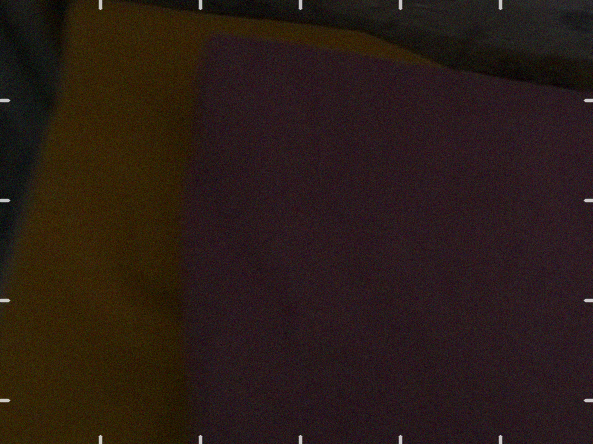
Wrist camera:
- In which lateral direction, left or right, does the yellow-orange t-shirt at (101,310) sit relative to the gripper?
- Left
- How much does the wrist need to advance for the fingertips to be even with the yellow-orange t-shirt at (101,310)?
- 9.2 cm
